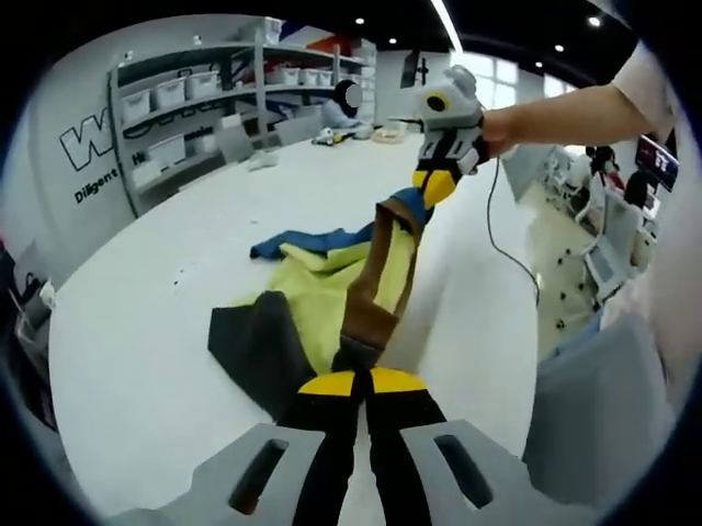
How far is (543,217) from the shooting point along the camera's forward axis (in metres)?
2.55

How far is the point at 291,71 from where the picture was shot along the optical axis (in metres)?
2.07

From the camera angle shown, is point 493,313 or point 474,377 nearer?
point 474,377

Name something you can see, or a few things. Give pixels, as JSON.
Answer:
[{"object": "white table", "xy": [143, 329]}]

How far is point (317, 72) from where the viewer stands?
239.4 centimetres

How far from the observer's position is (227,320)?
254 mm

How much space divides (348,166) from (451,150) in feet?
2.09

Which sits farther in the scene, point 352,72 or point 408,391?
point 352,72

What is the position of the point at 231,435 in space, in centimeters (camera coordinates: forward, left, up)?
(16.9, 13.1, -18.6)

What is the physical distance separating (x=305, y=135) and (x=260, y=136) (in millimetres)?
1064

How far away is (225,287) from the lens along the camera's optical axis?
340 mm

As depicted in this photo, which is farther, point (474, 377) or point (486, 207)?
point (486, 207)

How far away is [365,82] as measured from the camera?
12.258 ft

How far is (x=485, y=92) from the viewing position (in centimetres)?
382.9

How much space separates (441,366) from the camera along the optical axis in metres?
0.24

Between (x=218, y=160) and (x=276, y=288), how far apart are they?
269.3 cm

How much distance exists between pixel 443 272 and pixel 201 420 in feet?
1.35

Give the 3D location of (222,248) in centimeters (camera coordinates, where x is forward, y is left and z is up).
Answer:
(42.5, 27.5, 2.8)
